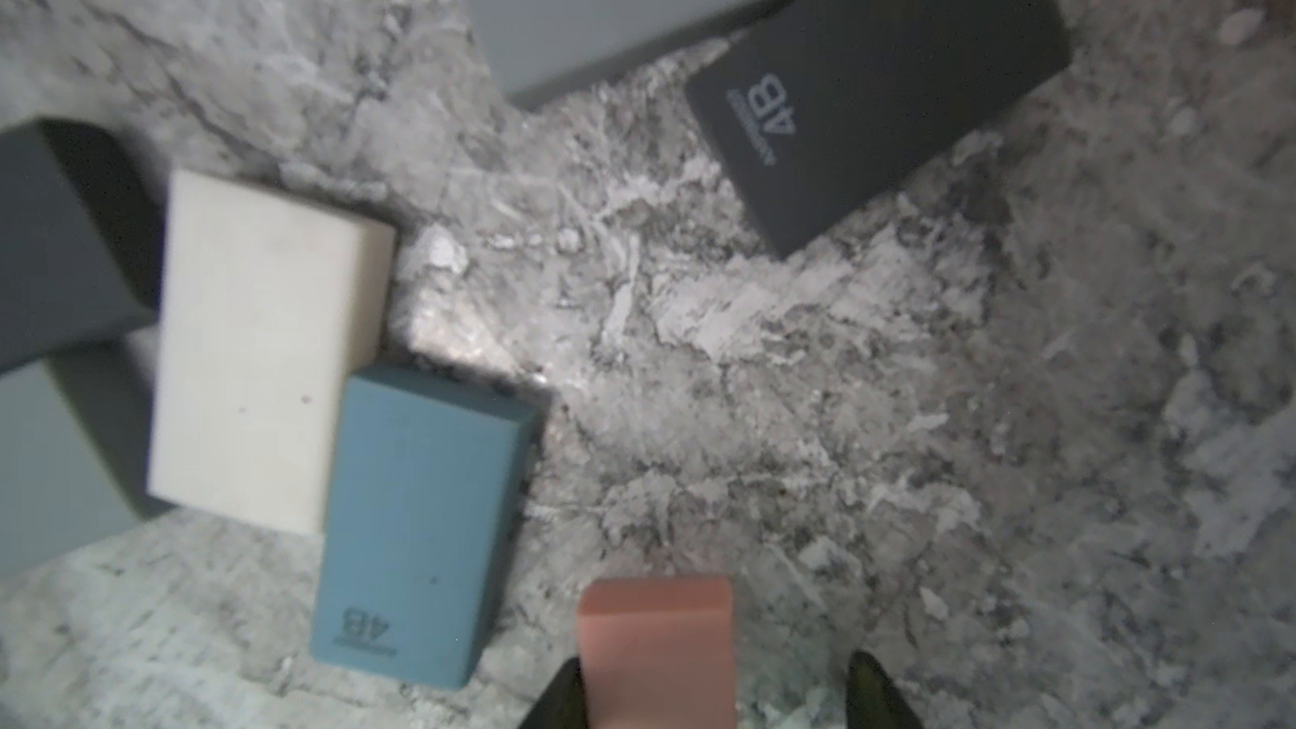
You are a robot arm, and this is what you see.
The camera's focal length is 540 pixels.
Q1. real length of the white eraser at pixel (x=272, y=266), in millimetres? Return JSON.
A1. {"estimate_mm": 45}

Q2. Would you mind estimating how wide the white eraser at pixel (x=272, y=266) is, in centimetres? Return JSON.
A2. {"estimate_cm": 2.6}

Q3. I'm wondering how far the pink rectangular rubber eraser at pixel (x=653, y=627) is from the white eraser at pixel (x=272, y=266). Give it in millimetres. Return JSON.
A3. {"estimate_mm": 72}

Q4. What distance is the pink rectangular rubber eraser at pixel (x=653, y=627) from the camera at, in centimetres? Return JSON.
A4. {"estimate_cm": 8.5}

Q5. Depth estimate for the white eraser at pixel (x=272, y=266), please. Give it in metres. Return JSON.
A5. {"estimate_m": 0.074}

